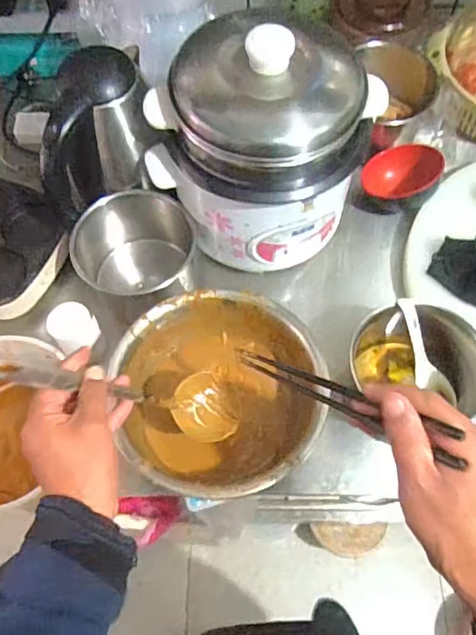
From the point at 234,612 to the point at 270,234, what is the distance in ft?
3.290

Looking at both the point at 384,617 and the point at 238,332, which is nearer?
the point at 238,332

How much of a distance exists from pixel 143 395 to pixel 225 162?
275 millimetres

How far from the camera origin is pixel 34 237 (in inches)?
28.86

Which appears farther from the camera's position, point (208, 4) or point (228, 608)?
point (228, 608)

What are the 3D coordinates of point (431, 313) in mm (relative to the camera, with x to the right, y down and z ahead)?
(233, -4, 661)

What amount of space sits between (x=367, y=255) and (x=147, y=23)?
0.441 meters

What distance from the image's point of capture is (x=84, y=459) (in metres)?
0.403

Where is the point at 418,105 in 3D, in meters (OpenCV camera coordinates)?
(0.258, -0.303, 0.786)

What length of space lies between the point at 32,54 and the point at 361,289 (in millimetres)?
656

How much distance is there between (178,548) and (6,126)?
0.980 metres

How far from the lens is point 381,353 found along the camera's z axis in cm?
71.8

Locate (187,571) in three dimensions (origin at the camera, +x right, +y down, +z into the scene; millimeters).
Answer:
(-120, 601, 1283)

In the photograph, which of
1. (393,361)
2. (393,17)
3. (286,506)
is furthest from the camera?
(286,506)

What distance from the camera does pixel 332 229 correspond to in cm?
72.5

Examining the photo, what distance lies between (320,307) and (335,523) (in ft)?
1.969

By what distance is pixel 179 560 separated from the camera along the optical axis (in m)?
1.286

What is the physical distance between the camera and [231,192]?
62.6cm

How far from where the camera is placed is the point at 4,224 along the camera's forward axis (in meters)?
0.741

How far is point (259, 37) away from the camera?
0.556m

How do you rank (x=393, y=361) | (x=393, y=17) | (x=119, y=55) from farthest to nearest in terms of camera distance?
(x=393, y=17)
(x=393, y=361)
(x=119, y=55)

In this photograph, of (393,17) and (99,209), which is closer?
(99,209)

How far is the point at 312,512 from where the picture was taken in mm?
1216
